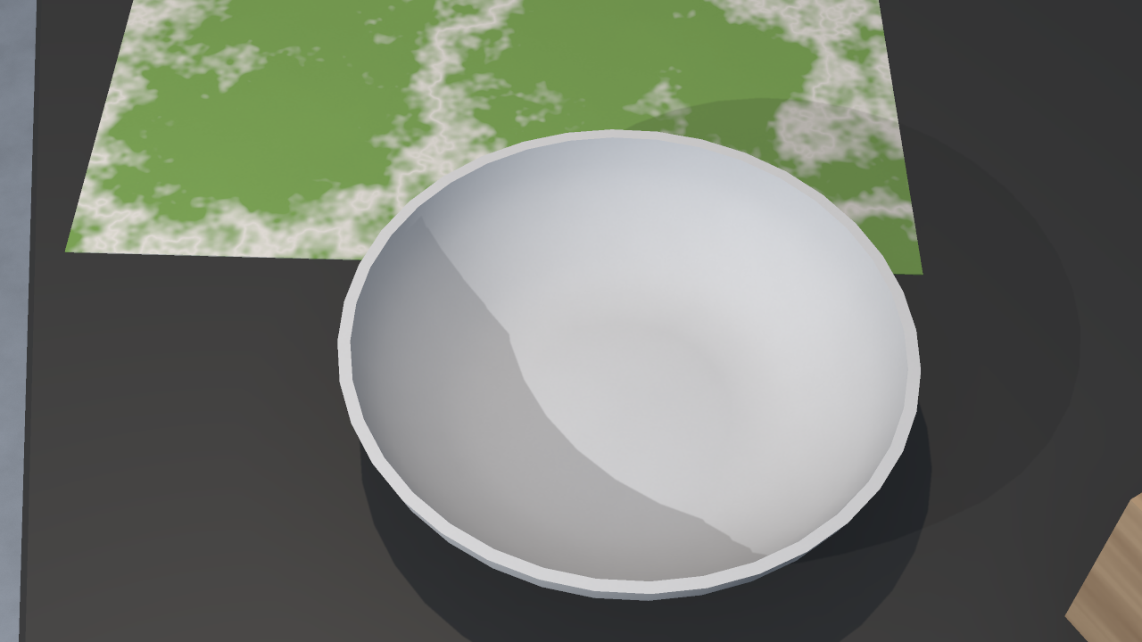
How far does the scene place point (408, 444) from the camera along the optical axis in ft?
1.261

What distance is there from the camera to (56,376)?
1.359 feet

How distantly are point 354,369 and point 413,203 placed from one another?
0.053 m

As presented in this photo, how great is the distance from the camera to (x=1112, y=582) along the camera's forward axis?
35.7 cm

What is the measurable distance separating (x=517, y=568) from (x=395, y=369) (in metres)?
0.074

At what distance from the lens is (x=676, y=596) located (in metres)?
0.347

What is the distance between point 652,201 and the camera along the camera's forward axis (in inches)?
17.02

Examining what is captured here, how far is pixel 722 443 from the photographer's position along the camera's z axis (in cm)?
40.2

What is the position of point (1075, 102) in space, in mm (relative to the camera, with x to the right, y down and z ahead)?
(153, -66, 488)

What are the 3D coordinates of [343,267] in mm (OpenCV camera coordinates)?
(-62, -14, 440)

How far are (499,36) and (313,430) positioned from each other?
0.154 meters

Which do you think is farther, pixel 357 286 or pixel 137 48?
pixel 137 48

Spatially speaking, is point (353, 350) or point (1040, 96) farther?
point (1040, 96)

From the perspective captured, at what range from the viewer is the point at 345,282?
436 millimetres

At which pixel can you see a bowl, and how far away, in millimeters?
(628, 364), 416 millimeters

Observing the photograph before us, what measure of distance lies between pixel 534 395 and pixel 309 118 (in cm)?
12.3

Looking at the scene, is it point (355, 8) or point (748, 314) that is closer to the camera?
point (748, 314)

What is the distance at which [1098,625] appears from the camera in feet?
1.209
